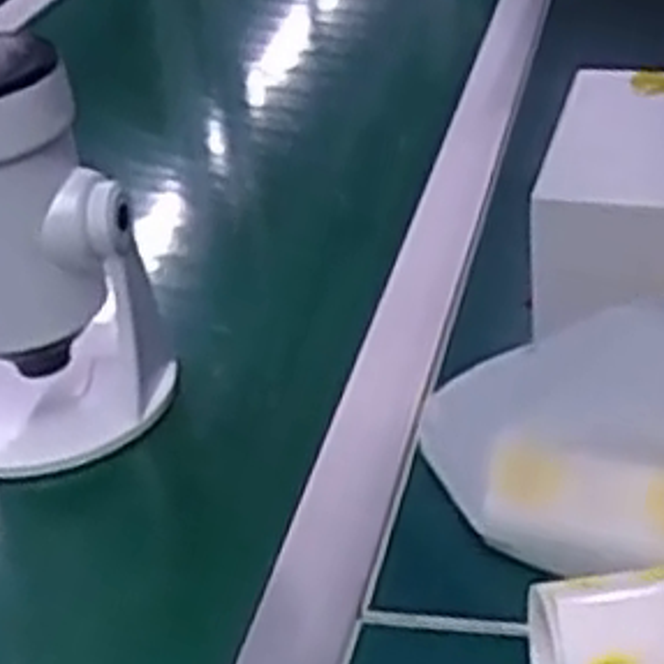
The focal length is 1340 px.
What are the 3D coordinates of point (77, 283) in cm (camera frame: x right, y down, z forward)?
(-11.2, -2.2, 61.2)

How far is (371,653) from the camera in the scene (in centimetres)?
52.6

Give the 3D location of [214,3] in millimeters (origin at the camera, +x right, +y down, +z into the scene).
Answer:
(-143, -401, 1643)

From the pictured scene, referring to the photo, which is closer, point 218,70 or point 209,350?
point 209,350

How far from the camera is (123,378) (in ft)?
2.136

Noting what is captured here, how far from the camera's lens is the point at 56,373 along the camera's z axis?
68.2cm

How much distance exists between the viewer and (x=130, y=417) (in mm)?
651

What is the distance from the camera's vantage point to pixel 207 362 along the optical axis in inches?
27.32

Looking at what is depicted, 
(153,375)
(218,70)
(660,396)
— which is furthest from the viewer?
(218,70)

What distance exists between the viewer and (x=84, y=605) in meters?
0.572

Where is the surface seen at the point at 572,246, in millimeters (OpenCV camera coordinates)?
(107, -38, 587)

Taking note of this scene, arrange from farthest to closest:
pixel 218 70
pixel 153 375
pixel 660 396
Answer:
1. pixel 218 70
2. pixel 153 375
3. pixel 660 396

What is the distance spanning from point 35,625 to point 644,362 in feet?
0.863

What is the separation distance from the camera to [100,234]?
604mm

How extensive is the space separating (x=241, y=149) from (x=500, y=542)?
1.378m

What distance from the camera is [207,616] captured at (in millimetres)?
544

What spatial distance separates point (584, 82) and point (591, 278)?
0.144 meters

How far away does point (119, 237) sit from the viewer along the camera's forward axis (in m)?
0.612

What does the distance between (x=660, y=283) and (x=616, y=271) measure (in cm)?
2.1

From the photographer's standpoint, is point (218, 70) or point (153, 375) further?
point (218, 70)

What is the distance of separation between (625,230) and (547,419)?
96 millimetres

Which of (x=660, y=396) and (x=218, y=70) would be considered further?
(x=218, y=70)

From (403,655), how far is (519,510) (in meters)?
0.073
